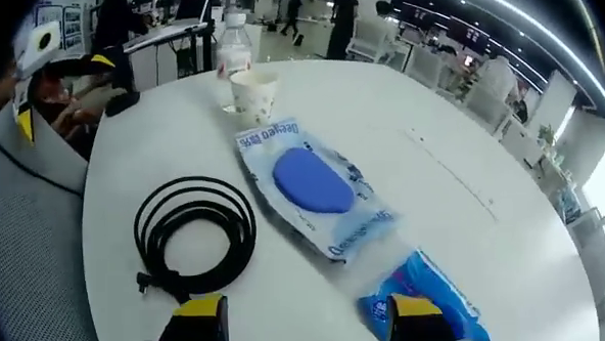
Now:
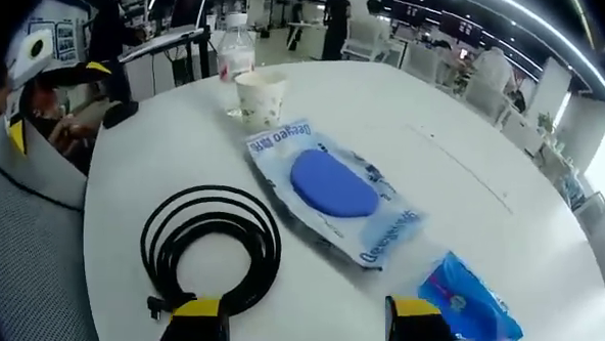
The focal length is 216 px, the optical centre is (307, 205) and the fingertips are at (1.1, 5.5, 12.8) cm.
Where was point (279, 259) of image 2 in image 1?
[254, 244]
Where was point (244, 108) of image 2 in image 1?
[238, 105]
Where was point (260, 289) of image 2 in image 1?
[235, 270]
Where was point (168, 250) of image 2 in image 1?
[157, 233]
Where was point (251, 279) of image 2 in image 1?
[229, 261]
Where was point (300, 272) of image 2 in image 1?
[274, 260]
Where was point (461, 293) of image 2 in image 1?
[424, 293]
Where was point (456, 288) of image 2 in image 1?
[419, 287]
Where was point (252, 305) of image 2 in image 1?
[227, 284]
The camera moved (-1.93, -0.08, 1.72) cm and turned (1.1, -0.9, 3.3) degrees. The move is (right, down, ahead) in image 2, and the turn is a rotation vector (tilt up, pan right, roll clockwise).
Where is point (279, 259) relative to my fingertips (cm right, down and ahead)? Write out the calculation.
In image 1: (254, 244)
Lens distortion: too large to triangulate
Estimated depth ≈ 16.1 cm
Right of the camera = (x − centre x) × depth ÷ focal length = (279 − 307) × 16.1 ÷ 216 = -2.1 cm
Down from the camera = (y − centre y) × depth ÷ focal length = (259 − 205) × 16.1 ÷ 216 = 4.0 cm
From the fingertips = (right, down, depth) − fingertips = (-2.1, 4.0, 16.1) − (1.1, 5.5, 12.8) = (-3.2, -1.5, 3.3) cm
Would the fingertips close on that exact spot? no
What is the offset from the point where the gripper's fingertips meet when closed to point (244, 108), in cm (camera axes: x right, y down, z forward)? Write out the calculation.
In image 1: (238, 105)
Lens distortion: too large to triangulate
Estimated depth ≈ 26.9 cm
Right of the camera ≈ -8.6 cm
Down from the camera ≈ -13.5 cm
From the fingertips = (right, down, depth) − fingertips = (-8.6, -13.5, 26.9) − (1.1, 5.5, 12.8) = (-9.7, -19.0, 14.1) cm
Would the fingertips close on that exact spot? no
